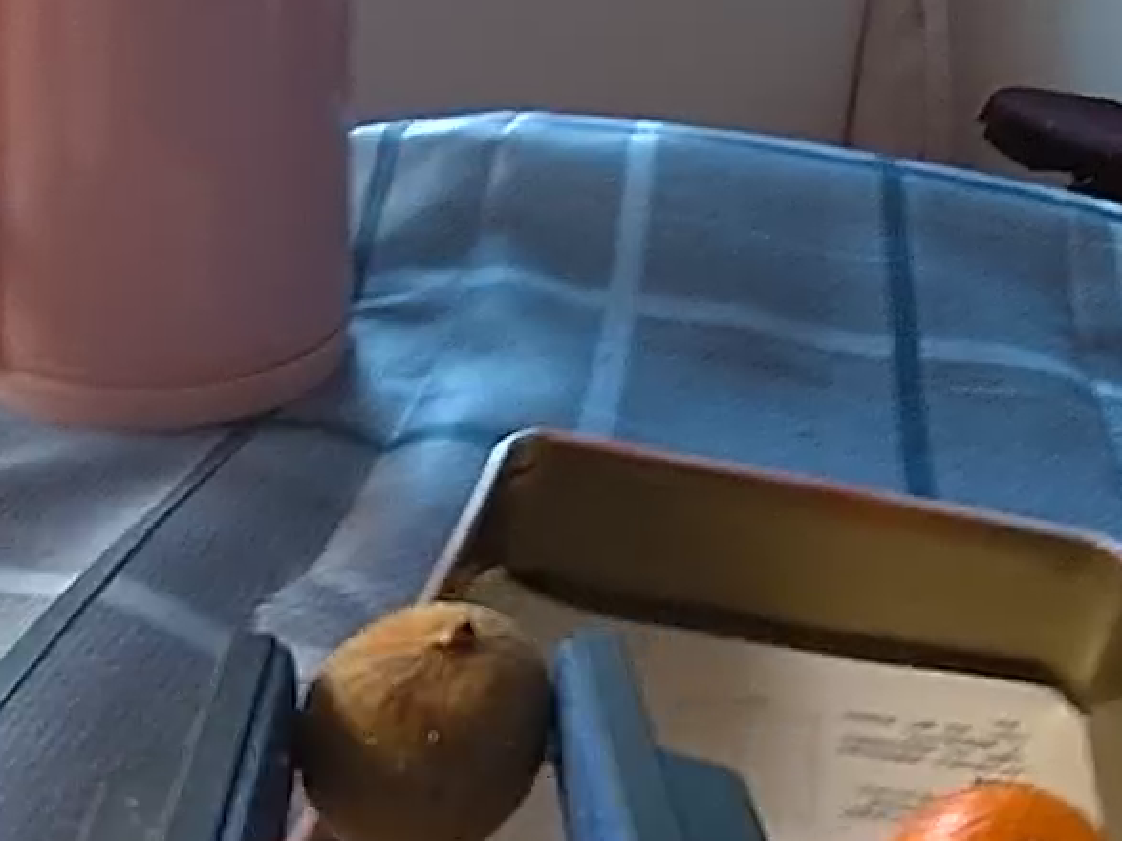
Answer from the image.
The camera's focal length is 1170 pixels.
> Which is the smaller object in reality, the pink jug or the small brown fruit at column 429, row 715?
small brown fruit
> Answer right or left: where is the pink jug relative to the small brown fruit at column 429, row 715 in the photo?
left
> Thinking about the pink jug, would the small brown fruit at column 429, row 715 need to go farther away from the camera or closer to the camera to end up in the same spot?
farther
